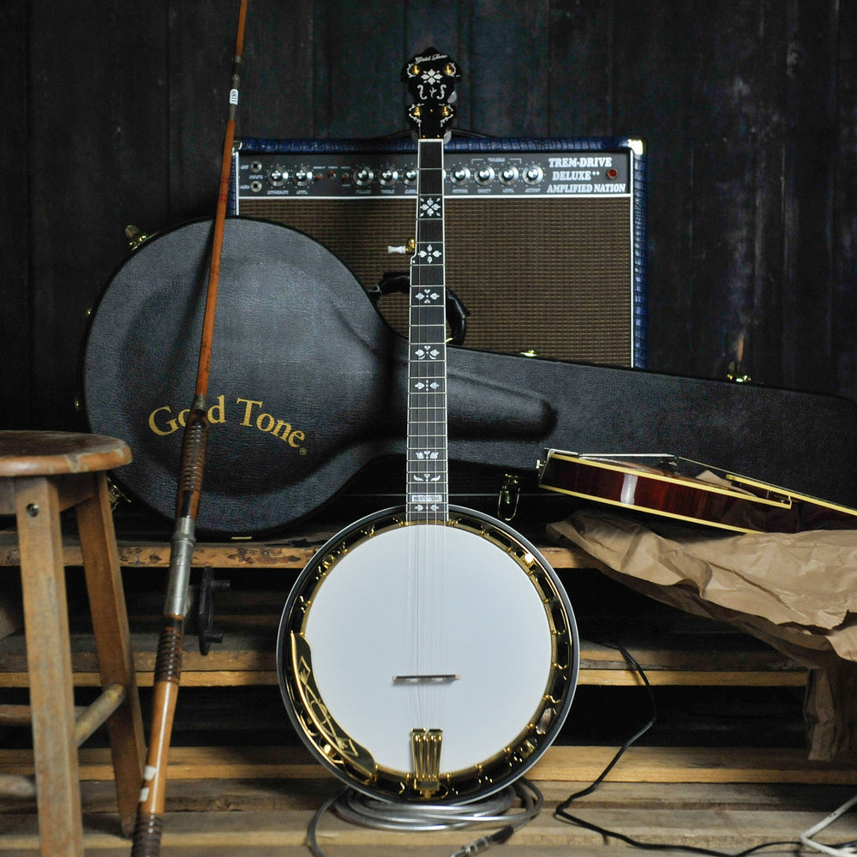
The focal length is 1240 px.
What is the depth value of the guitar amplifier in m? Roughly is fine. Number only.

1.9

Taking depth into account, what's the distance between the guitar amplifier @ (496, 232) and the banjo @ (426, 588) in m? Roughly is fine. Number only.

0.7

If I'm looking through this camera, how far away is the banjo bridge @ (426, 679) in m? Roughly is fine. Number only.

1.5

